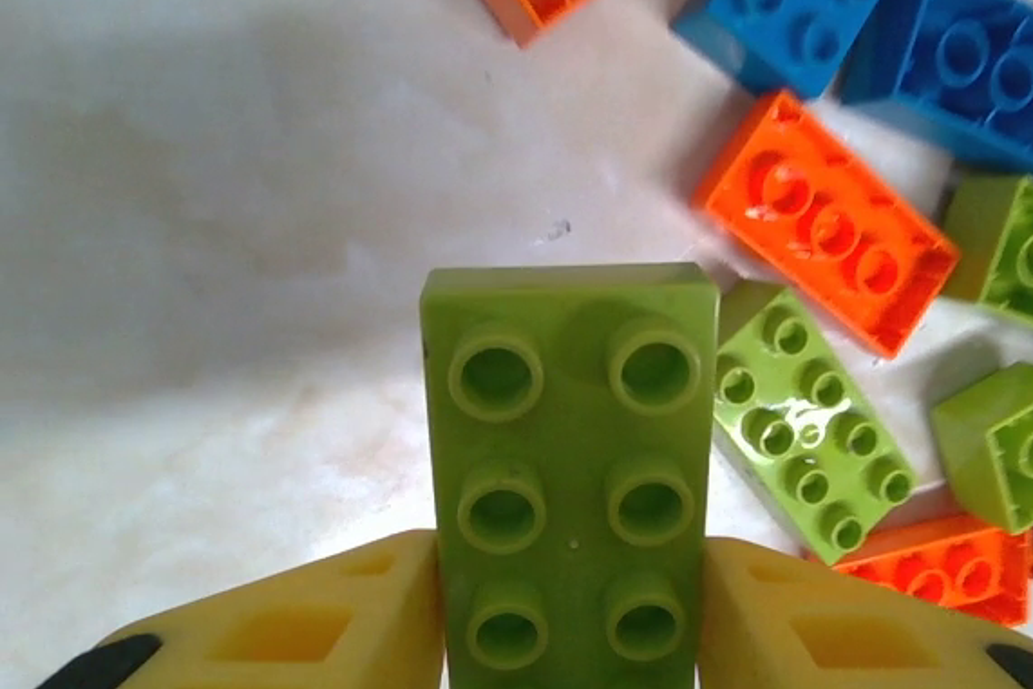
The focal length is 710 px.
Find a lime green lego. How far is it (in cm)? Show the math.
Location: (815, 447)
Edge pixels: (738, 455), (851, 380)
Span in the image = sqrt((851 - 738)^2 + (455 - 380)^2) = 136 px
Actual span: about 3.1 cm
Depth = focal length * actual span / span in the image = 710 * 3.1 / 136 = 16.2 cm
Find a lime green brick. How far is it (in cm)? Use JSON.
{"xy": [1019, 436], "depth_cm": 17.8}
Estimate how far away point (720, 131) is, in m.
0.17
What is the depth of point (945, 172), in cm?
18.2
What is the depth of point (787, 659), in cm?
6.2
